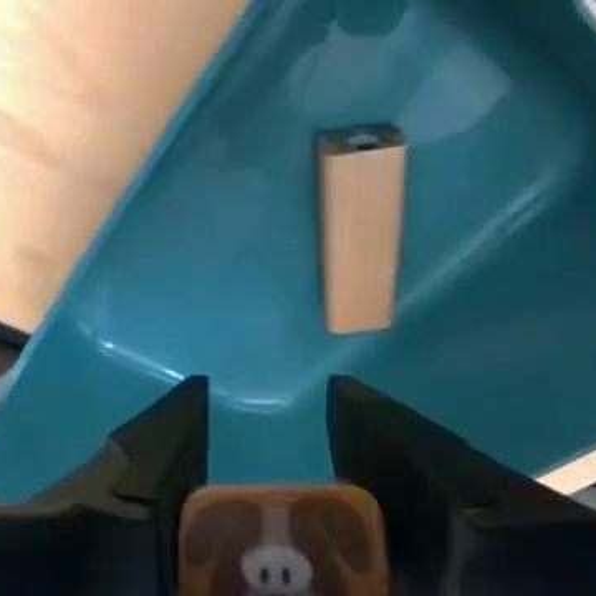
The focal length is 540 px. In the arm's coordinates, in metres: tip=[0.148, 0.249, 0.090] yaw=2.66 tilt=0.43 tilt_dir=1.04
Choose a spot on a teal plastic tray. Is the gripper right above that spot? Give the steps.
Teal plastic tray: pixel (570, 330)
Spot straight below the gripper: (262, 164)
Gap right in the image ≈ 0.090 m
Gap up in the image ≈ -0.026 m
Image right, in the arm's axes = (cos(yaw), sin(yaw)) = (cos(2.66), sin(2.66)) = (-0.886, 0.463)
Image up, in the arm's axes = (-sin(yaw), cos(yaw)) = (-0.463, -0.886)
Move = gap right × image right + gap up × image up = 0.090 × (-0.886, 0.463) + (-0.026) × (-0.463, -0.886) = (-0.068, 0.065) m
Target = tip + move = (0.148, 0.249) + (-0.068, 0.065) = (0.080, 0.314) m
Distance to move = √((-0.068)² + 0.065²) = 0.094 m
Lined up (within 0.02 m)? 0.094 ≥ 0.02, so no
